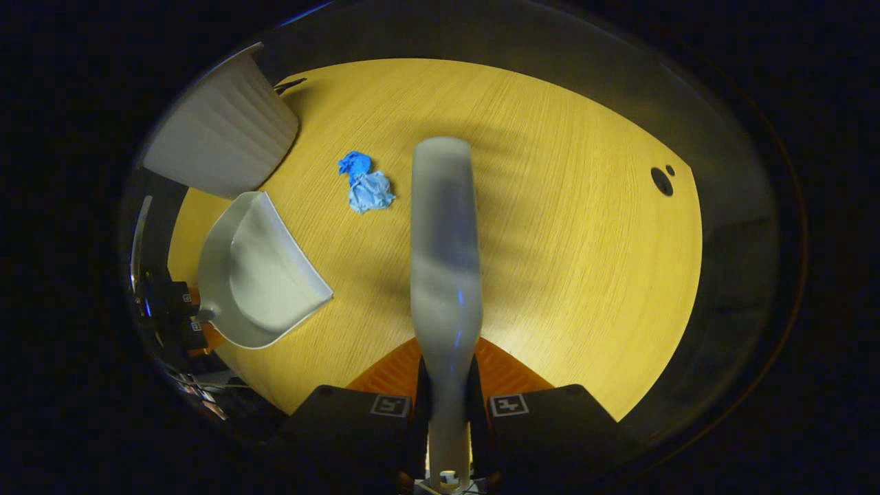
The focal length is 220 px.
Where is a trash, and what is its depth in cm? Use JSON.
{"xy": [366, 185], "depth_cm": 18.7}
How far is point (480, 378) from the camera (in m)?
0.09
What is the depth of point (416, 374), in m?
0.09
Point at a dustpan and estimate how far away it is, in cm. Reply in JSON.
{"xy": [254, 278], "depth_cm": 20.7}
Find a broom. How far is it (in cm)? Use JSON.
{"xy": [444, 255], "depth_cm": 10.8}
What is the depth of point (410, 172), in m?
0.21
